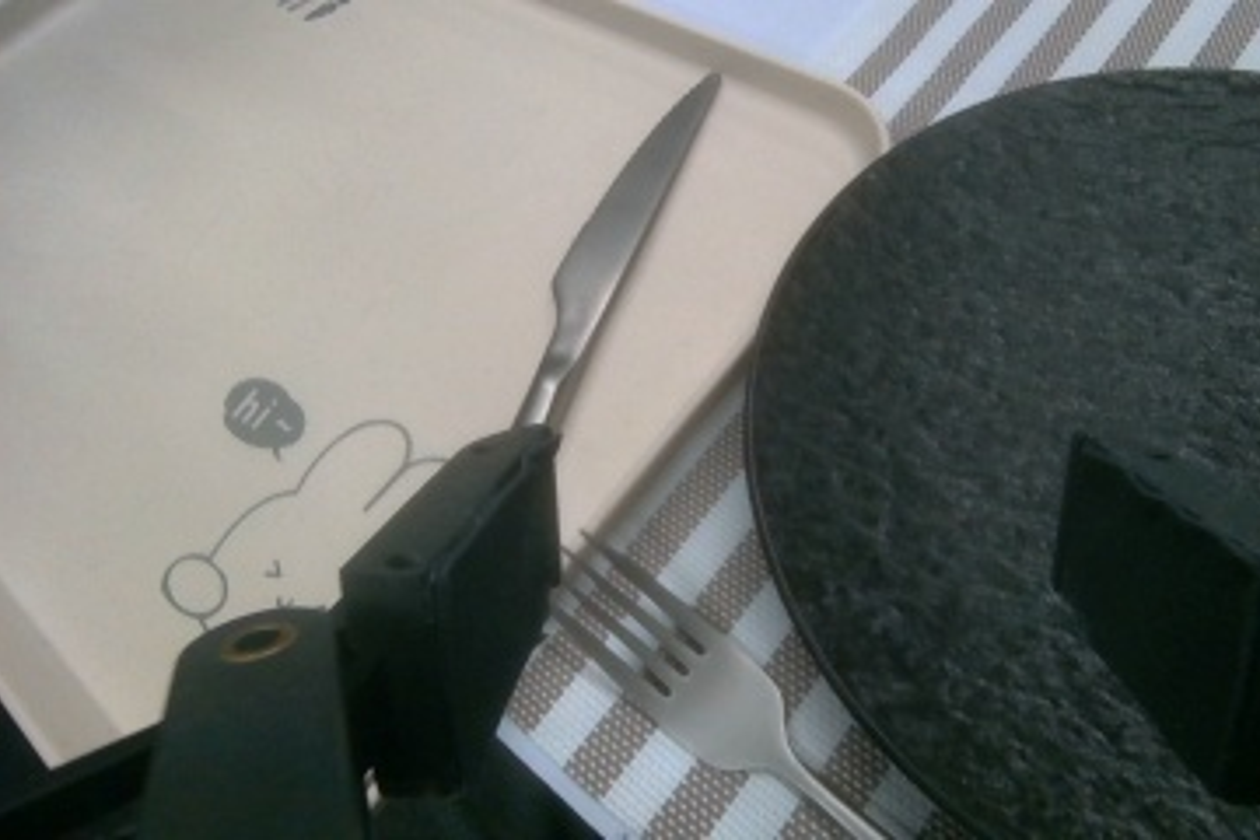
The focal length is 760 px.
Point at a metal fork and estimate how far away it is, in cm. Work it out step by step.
Location: (698, 687)
Edge pixels: (682, 747), (754, 665)
Span in pixels = sqrt((754 - 682)**2 + (747 - 665)**2) = 109 px
Actual span ~ 2.3 cm
Distance = focal length * actual span / span in pixels = 760 * 2.3 / 109 = 16.0 cm
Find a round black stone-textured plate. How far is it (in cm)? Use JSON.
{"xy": [1156, 253], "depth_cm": 19.2}
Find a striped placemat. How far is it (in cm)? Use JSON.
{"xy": [932, 57], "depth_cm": 25.7}
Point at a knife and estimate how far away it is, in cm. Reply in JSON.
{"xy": [607, 243], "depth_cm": 22.9}
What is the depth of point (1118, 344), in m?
0.183
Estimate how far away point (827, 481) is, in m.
0.168
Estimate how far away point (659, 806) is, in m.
0.162
